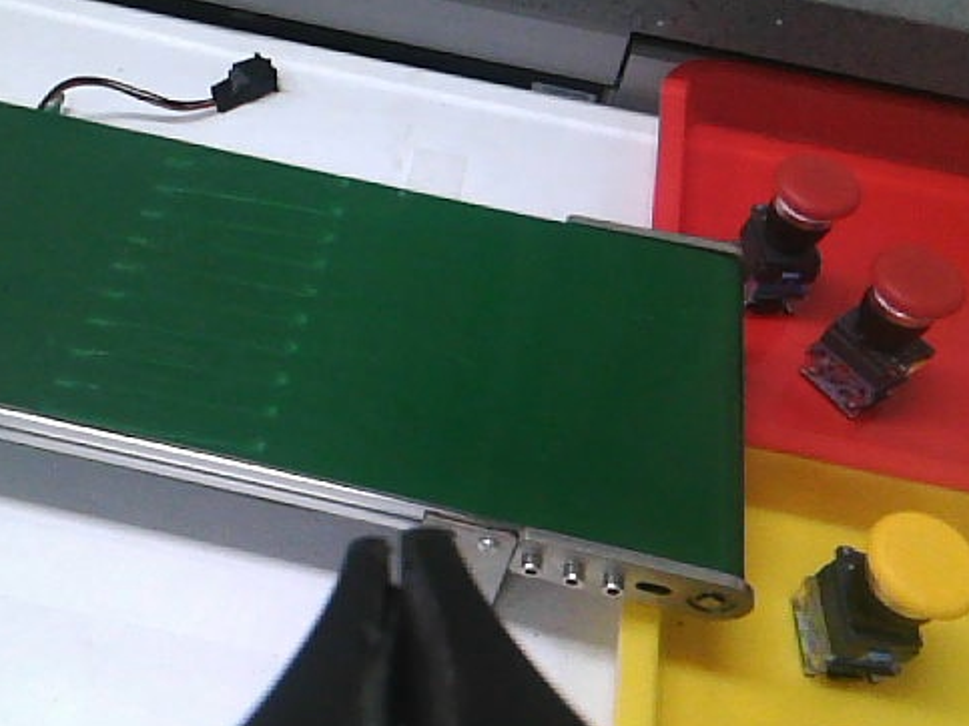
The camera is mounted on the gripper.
[request] Is there more horizontal room between the yellow tray @ (715, 706) and the right edge of the photo than between it and the left edge?
[reply] no
[request] If the left and right halves of the photo were swapped, would the part of the yellow tray @ (715, 706) end up in the left half?
[reply] yes
